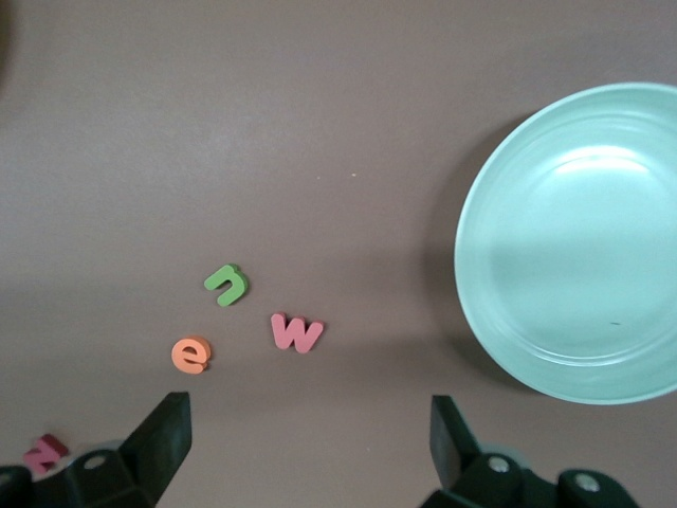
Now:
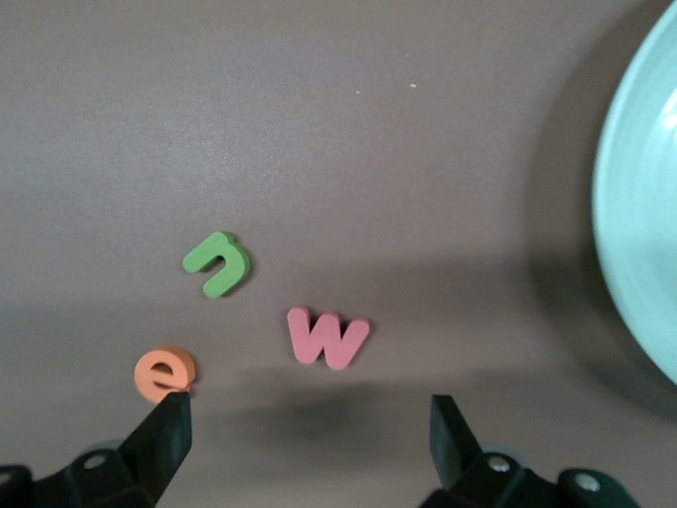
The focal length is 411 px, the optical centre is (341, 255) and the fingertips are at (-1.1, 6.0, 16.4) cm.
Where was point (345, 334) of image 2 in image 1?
[307, 331]
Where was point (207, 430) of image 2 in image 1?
[218, 390]
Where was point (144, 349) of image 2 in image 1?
[177, 338]
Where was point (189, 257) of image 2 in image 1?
[208, 280]
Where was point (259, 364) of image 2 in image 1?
[252, 349]
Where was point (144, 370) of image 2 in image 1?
[178, 351]
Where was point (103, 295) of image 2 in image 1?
[149, 302]
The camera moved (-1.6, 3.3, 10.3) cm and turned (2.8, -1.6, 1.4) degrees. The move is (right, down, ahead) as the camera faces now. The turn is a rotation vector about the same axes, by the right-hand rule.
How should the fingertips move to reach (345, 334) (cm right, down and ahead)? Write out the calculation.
Match in image 1: (307, 331)
Lens distortion: small
Without the rotation = (307, 331) rotated by (-2.8, 1.6, -1.4) degrees = (320, 352)
Shift in x = 320 - 345 = -25 px
Pixels from centre = 320 - 341 = -21 px
Depth = (focal length * move right - pixels from centre * move ahead) / shift = (411 * (-1.6) - (-21) * 10.3) / (-25) = (-657.6 - (-216.3)) / (-25) = -441.3 / (-25) = 17.7 cm
Right of the camera = (x - centre x) * depth / focal length = (345 - 341) * 17.7 / 411 = 0.2 cm
Down from the camera = (y - centre y) * depth / focal length = (334 - 255) * 17.7 / 411 = 3.4 cm
Offset = (right, down, depth) - fingertips = (0.2, 3.4, 17.7) - (-1.1, 6.0, 16.4) = (1.3, -2.6, 1.3) cm
Between the fingers? no
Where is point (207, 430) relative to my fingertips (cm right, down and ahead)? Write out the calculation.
Match in image 1: (218, 390)
Lens distortion: small
Without the rotation = (218, 390) rotated by (-2.8, 1.6, -1.4) degrees = (232, 414)
Shift in x = 232 - 207 = 25 px
Pixels from centre = 232 - 341 = -109 px
Depth = (focal length * move right - pixels from centre * move ahead) / shift = (411 * (-1.6) - (-109) * 10.3) / 25 = (-657.6 - (-1122.7)) / 25 = 465.1 / 25 = 18.6 cm
Right of the camera = (x - centre x) * depth / focal length = (207 - 341) * 18.6 / 411 = -6.1 cm
Down from the camera = (y - centre y) * depth / focal length = (430 - 255) * 18.6 / 411 = 7.9 cm
Offset = (right, down, depth) - fingertips = (-6.1, 7.9, 18.6) - (-1.1, 6.0, 16.4) = (-5.0, 1.9, 2.2) cm
Between the fingers? no
